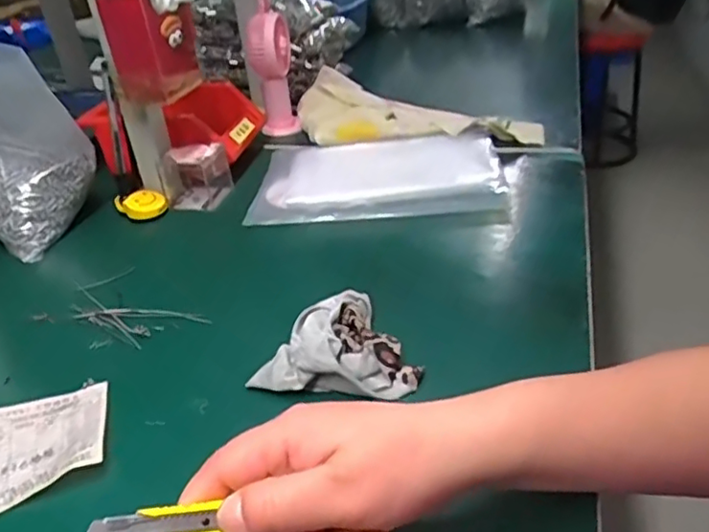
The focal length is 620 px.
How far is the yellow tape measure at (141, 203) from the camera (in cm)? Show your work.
Edges: (118, 211), (166, 198)
Actual size ~ 5.3 cm
Apparent size = sqrt((166 - 118)**2 + (211 - 198)**2) = 50 px
Distance = focal length * actual size / apparent size = 620 * 5.3 / 50 = 65.7 cm
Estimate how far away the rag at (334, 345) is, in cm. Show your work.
Edges: (258, 369), (420, 381)
Actual size ~ 11.6 cm
Apparent size = sqrt((420 - 258)**2 + (381 - 369)**2) = 162 px
Distance = focal length * actual size / apparent size = 620 * 11.6 / 162 = 44.4 cm
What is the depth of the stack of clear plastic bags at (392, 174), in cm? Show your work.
Edges: (249, 206), (507, 188)
Actual size ~ 27.9 cm
Apparent size = sqrt((507 - 249)**2 + (206 - 188)**2) = 259 px
Distance = focal length * actual size / apparent size = 620 * 27.9 / 259 = 66.8 cm
